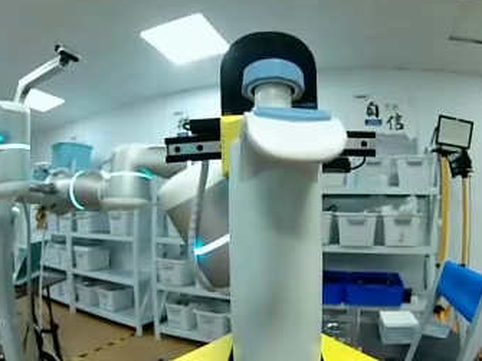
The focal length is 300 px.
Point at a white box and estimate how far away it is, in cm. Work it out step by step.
Location: (356, 226)
Opposite edges: (338, 230), (374, 230)
Size in the image = 374 − 338 = 36 px
Physical size ≈ 25.1 cm
Depth = focal length × physical size ÷ size in the image = 300 × 25.1 ÷ 36 = 209.2 cm
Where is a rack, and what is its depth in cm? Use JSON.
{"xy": [123, 256], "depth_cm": 329.6}
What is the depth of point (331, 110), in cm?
269.4
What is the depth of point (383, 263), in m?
2.58
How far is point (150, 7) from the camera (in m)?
1.66
